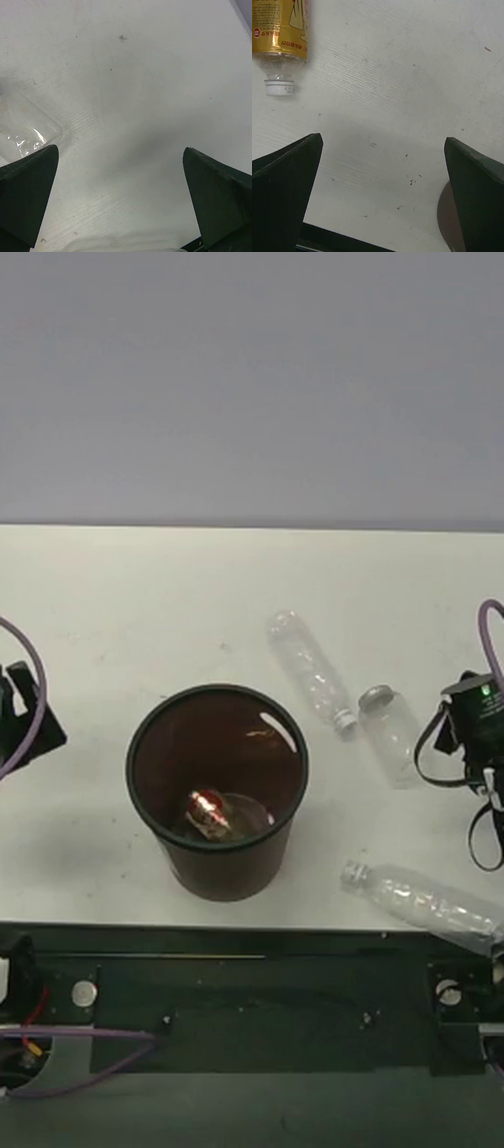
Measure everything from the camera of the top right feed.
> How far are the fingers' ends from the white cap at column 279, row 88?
Something like 16.9 centimetres.
